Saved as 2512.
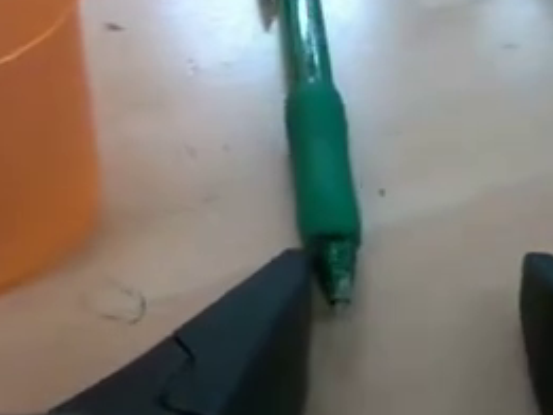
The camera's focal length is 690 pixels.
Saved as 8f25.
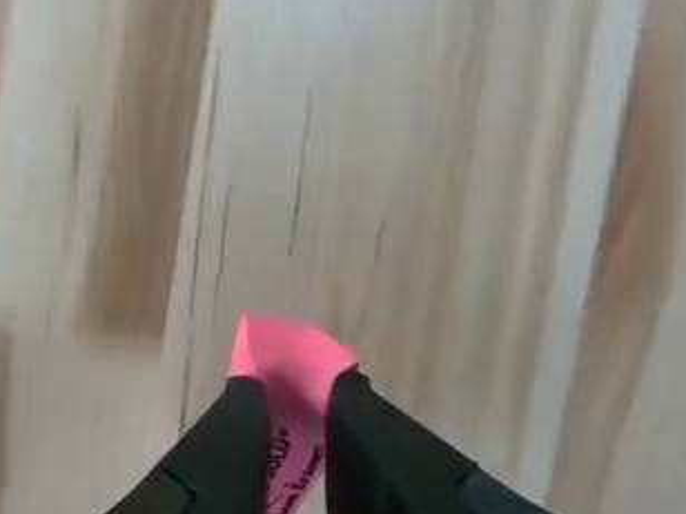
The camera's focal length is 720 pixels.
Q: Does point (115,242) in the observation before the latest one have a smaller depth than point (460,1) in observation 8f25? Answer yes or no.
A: yes
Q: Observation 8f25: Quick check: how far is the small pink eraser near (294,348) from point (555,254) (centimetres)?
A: 7.3 centimetres
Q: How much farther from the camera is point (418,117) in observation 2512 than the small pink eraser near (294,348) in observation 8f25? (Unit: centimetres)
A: 2.8 centimetres
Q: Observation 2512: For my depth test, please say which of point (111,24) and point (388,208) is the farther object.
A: point (111,24)
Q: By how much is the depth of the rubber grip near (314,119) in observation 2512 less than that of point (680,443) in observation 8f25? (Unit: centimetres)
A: 4.2 centimetres
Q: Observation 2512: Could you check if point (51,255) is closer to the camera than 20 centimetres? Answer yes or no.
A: yes
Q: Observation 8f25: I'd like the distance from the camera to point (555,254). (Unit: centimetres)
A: 15.9 centimetres
